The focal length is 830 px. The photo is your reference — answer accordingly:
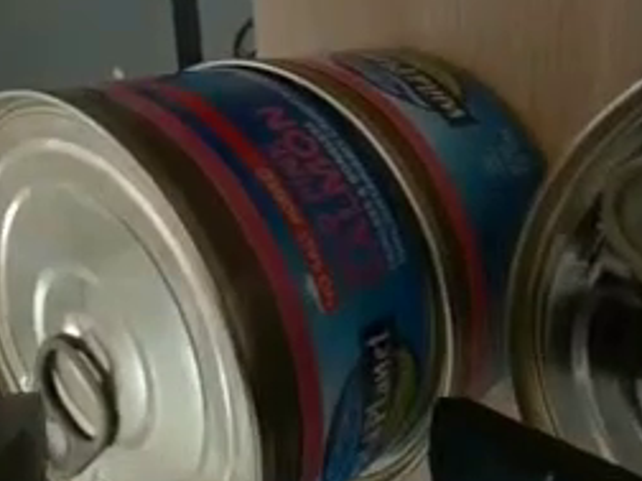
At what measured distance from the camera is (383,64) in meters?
0.150

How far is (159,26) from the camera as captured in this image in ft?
4.867

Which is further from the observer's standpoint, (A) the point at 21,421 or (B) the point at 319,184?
(B) the point at 319,184

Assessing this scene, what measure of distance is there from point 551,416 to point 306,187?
0.045 metres

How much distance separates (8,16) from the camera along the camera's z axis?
179.9 centimetres

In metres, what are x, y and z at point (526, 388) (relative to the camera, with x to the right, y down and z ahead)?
(0.027, 0.020, 0.117)

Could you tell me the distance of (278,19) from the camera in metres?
0.183

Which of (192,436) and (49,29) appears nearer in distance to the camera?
(192,436)

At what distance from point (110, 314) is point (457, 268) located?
0.051 metres

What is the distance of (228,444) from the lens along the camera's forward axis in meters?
0.101

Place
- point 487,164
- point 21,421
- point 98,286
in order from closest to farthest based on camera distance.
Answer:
point 21,421, point 98,286, point 487,164

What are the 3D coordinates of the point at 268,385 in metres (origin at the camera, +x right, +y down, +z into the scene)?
(-0.006, 0.017, 0.098)

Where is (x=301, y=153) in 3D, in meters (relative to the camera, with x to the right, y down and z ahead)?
(-0.003, -0.012, 0.114)

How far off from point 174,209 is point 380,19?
8.6 centimetres

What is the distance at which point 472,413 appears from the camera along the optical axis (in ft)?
0.335

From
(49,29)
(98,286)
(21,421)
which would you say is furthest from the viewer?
(49,29)

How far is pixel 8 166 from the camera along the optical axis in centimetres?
11.4

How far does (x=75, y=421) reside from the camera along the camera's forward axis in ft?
0.395

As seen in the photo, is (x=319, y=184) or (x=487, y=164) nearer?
(x=319, y=184)

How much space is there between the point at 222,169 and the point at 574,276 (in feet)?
0.150

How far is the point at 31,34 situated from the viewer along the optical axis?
1.757 m

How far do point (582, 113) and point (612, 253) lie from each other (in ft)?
0.152

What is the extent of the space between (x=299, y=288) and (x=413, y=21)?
0.254 feet
